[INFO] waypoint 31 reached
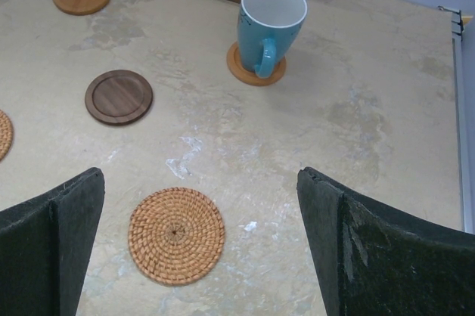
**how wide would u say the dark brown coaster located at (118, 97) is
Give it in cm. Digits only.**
9.1

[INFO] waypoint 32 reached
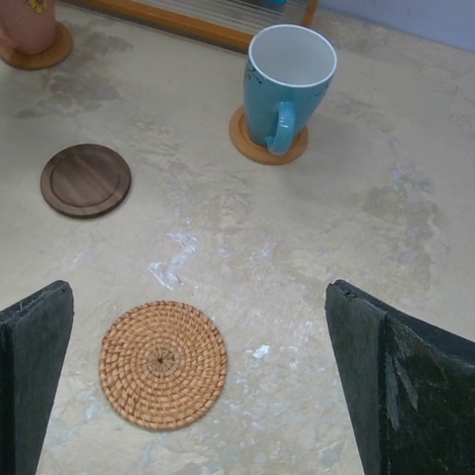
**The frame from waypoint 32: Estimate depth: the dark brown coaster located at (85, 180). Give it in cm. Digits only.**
43.4

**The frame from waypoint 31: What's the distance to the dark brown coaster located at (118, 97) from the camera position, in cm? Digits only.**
44.3

